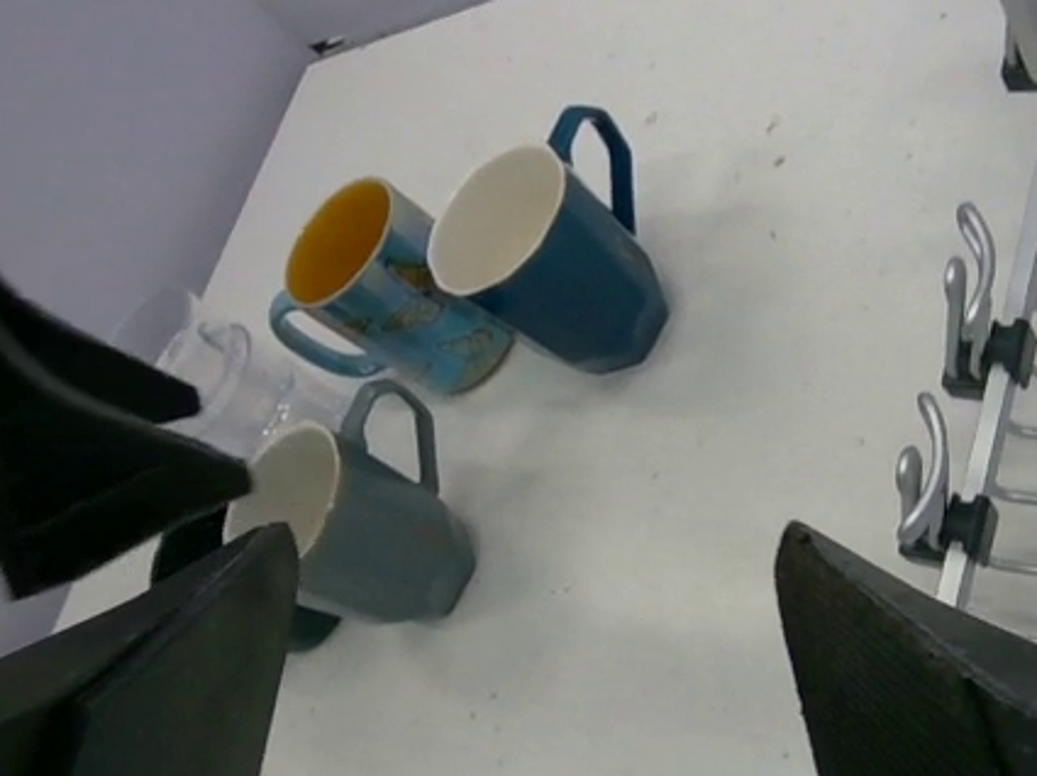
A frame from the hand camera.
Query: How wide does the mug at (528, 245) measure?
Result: 9.8 cm
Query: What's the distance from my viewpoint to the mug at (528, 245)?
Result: 43.4 cm
